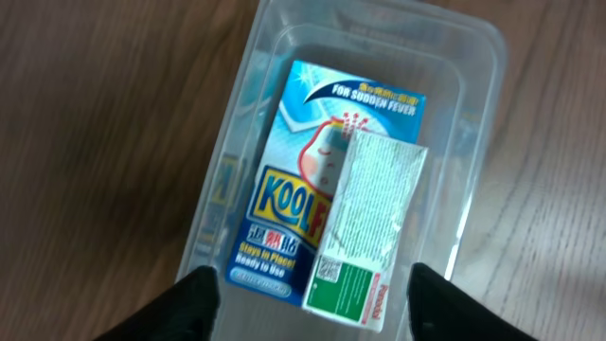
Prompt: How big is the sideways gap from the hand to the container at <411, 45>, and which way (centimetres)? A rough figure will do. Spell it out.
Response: nine centimetres to the right

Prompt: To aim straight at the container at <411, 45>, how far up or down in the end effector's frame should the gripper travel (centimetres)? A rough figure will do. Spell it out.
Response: five centimetres up

